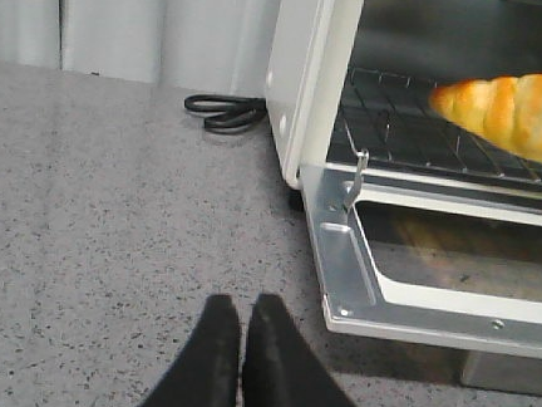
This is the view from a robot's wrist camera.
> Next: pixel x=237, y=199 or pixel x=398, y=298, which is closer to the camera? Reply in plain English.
Pixel x=398, y=298 is the nearer one.
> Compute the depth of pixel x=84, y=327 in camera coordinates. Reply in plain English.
Roughly 30.0 cm.
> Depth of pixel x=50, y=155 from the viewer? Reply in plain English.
Its depth is about 45.9 cm.
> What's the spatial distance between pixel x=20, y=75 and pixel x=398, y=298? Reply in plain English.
Best guess: 46.5 cm.
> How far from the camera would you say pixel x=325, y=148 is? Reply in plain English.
Somewhere near 41.8 cm.
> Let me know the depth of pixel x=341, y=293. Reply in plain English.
30.3 cm from the camera.
